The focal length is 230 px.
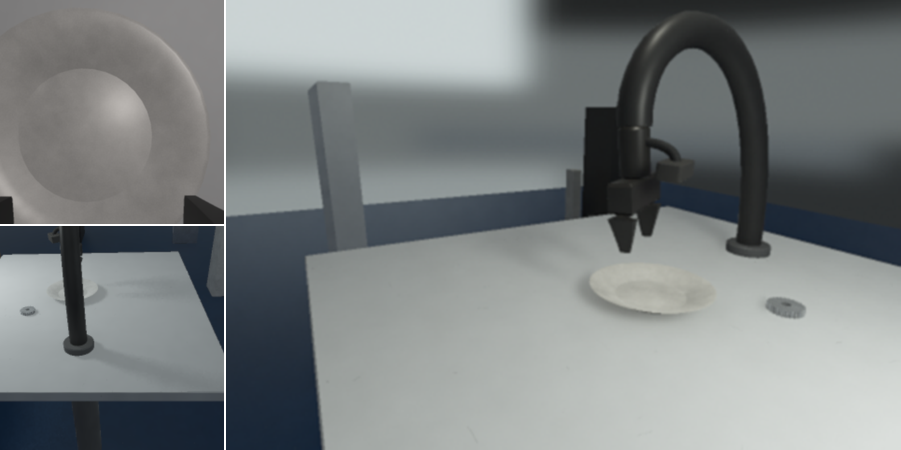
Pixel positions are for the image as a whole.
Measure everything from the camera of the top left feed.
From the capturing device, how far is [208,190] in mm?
194

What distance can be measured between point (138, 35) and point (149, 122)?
6.9 centimetres

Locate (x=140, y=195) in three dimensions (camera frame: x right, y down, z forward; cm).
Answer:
(2.3, 6.9, 19.1)

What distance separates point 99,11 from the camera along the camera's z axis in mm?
173

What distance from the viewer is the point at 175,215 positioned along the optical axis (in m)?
0.178

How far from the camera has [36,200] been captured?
0.654ft

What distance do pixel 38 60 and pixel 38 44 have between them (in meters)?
0.013

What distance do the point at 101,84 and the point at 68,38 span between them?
0.043 meters

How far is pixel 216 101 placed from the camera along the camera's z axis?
0.619 feet

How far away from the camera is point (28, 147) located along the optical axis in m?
0.202

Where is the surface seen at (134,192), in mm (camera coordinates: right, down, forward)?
(18, 67, 193)

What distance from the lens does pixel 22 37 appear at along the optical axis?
182mm

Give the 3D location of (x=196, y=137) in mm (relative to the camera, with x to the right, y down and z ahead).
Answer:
(64, 20, 174)

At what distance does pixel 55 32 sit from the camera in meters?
0.182

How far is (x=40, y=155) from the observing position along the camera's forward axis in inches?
7.91
